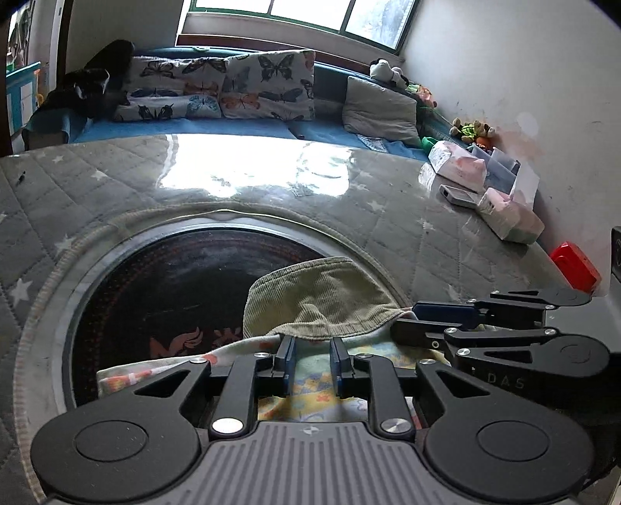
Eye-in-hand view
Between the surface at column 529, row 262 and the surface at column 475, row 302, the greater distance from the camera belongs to the surface at column 529, row 262.
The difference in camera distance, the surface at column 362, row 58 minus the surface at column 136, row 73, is one thousand one hundred millimetres.
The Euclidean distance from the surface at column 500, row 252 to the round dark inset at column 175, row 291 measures four hundred thirty-five millimetres.
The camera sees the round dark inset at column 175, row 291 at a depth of one hundred eighty-seven millimetres.
